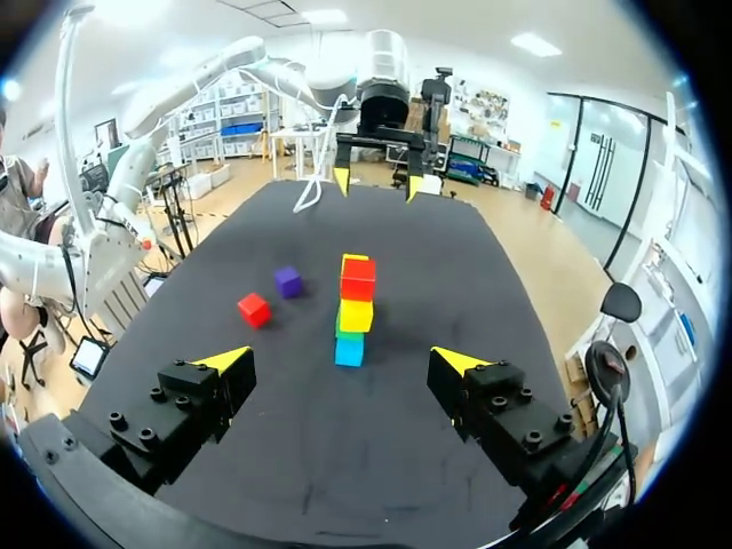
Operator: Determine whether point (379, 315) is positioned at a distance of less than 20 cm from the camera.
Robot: nope
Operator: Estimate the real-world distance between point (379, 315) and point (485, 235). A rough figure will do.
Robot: 39 cm
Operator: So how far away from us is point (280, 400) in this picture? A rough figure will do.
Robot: 23 cm
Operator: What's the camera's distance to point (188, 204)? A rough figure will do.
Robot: 229 cm
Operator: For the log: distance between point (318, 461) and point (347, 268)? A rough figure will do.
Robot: 19 cm
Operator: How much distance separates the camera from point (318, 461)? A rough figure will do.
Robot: 18 cm
